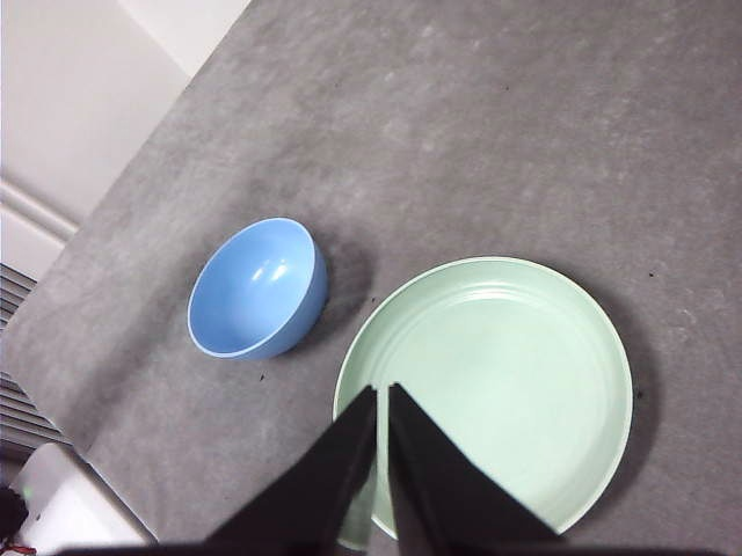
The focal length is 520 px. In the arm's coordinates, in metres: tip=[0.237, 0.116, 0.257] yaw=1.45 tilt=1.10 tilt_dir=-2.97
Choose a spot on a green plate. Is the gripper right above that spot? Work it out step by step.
Green plate: at (510, 371)
Where the gripper would land: below the picture
Error right in the picture ~ -0.025 m
Error up in the picture ~ 0.116 m
Picture right, in the arm's axes = (cos(yaw), sin(yaw)) = (cos(1.45), sin(1.45)) = (0.121, 0.993)
Picture up, in the arm's axes = (-sin(yaw), cos(yaw)) = (-0.993, 0.121)
Move = error right * picture right + error up * picture up = -0.025 * (0.121, 0.993) + 0.116 * (-0.993, 0.121) = (-0.118, -0.011) m
Goal = tip + move = (0.237, 0.116) + (-0.118, -0.011) = (0.119, 0.105) m
Distance to move = sqrt((-0.118)**2 + (-0.011)**2) = 0.119 m
Lined up (within 0.02 m)? 0.119 >= 0.02, so no
